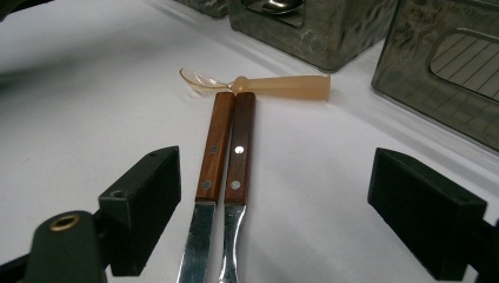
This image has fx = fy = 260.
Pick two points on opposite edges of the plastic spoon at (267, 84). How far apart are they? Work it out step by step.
True size ≈ 13.0 cm
Edges: (184, 81), (330, 88)
Size in pixels = √((330 − 184)² + (88 − 81)²) = 146 px
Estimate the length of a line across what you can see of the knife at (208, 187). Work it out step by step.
True size ≈ 1.3 cm
Edges: (198, 186), (219, 190)
Size in pixels = √((219 − 198)² + (190 − 186)²) = 21 px
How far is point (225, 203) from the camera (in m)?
0.147
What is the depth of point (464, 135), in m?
0.168
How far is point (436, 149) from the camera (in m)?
0.165
